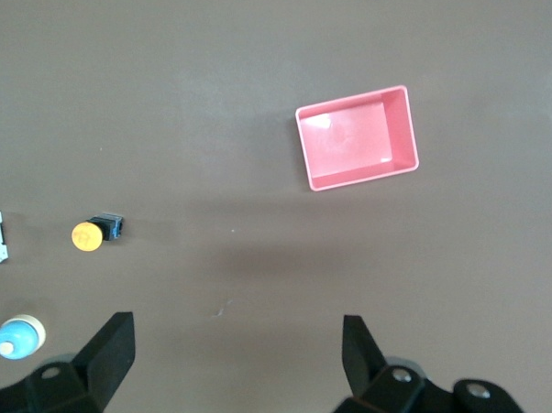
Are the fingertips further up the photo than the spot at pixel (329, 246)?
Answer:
No.
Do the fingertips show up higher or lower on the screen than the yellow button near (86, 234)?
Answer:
Lower.
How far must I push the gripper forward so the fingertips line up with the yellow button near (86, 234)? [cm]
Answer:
29.8 cm.
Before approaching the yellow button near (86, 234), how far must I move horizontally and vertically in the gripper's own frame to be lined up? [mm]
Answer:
Left by 220 mm, down by 27 mm.
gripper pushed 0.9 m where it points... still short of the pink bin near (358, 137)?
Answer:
No.
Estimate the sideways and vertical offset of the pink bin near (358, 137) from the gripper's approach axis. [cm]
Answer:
Right by 15.1 cm, up by 10.1 cm.
